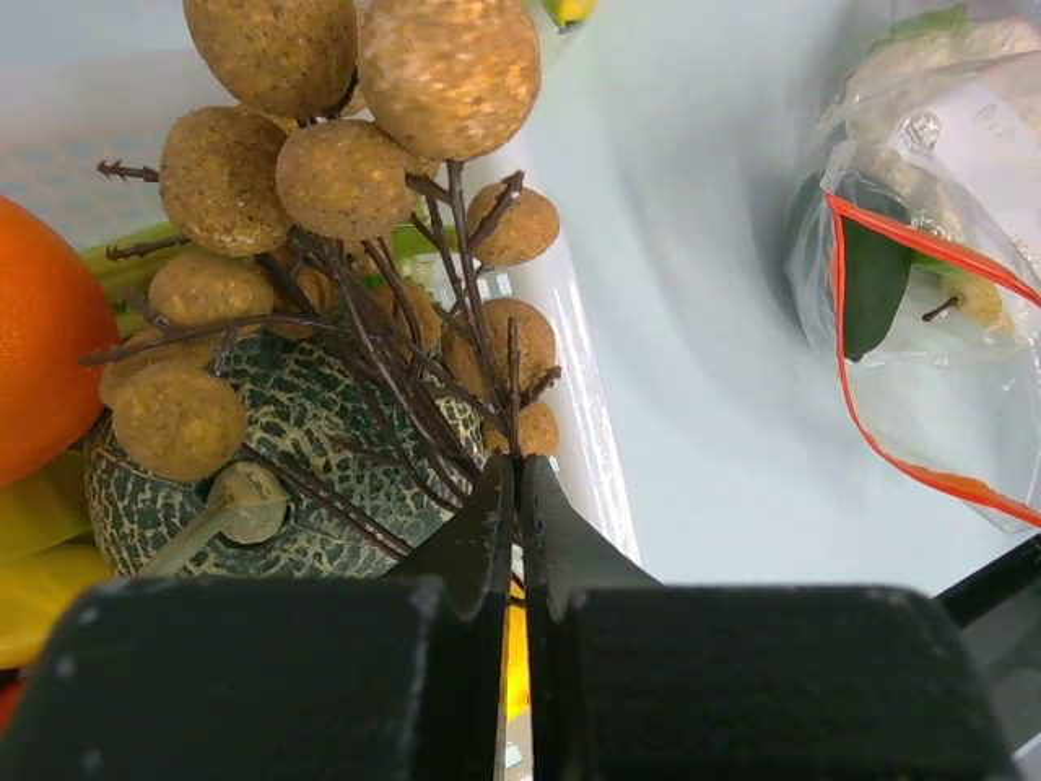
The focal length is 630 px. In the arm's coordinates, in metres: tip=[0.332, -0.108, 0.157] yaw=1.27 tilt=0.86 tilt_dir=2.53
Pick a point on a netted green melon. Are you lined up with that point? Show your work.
Netted green melon: pixel (334, 412)
Going straight down, the gripper lands at: (491, 449)
Error right in the picture ≈ -0.040 m
Error up in the picture ≈ 0.011 m
Picture right, in the arm's axes = (cos(yaw), sin(yaw)) = (cos(1.27), sin(1.27)) = (0.296, 0.955)
Picture up, in the arm's axes = (-sin(yaw), cos(yaw)) = (-0.955, 0.296)
Move = error right * picture right + error up * picture up = -0.040 * (0.296, 0.955) + 0.011 * (-0.955, 0.296) = (-0.022, -0.035) m
Target = tip + move = (0.332, -0.108) + (-0.022, -0.035) = (0.310, -0.143) m
Length of the move = sqrt((-0.022)^2 + (-0.035)^2) = 0.041 m
Lined up (within 0.02 m)? 0.041 >= 0.02, so no
